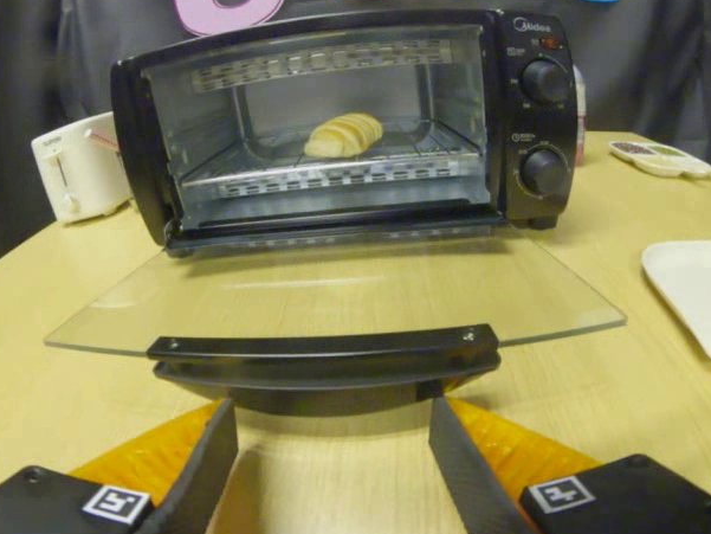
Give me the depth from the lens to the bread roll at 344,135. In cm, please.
29.2
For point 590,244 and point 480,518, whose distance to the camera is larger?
point 590,244
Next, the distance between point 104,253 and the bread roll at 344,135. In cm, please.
28.9
